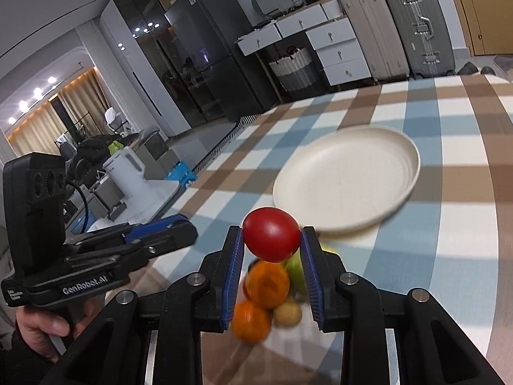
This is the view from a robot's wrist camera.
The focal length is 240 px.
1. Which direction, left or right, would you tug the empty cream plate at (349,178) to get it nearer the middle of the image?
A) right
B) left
B
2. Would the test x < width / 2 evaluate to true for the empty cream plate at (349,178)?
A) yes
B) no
B
